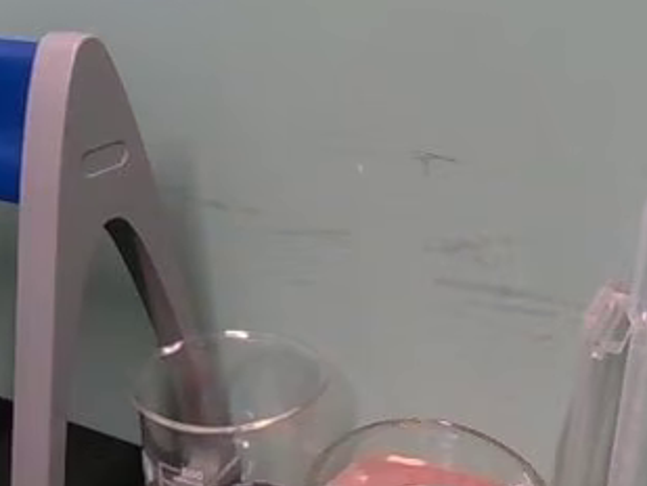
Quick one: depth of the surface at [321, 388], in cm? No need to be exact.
about 38 cm

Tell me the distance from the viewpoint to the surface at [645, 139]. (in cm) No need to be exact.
about 33 cm

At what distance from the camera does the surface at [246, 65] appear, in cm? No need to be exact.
about 41 cm

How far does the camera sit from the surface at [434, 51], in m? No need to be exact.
about 0.36 m

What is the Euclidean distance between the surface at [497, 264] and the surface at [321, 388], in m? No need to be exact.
about 0.10 m

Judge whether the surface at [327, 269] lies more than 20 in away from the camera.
no

